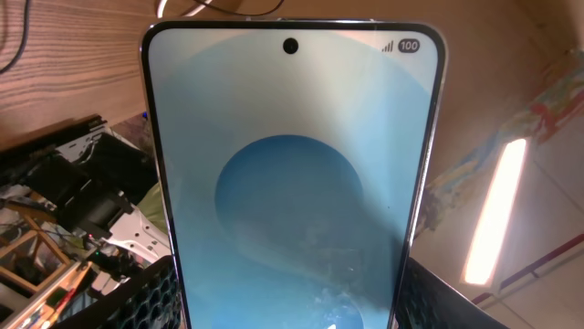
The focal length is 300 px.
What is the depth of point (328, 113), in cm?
7.7
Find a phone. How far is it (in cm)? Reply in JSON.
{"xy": [293, 101], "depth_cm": 7.6}
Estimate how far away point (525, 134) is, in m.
1.858
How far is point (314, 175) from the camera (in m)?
0.083
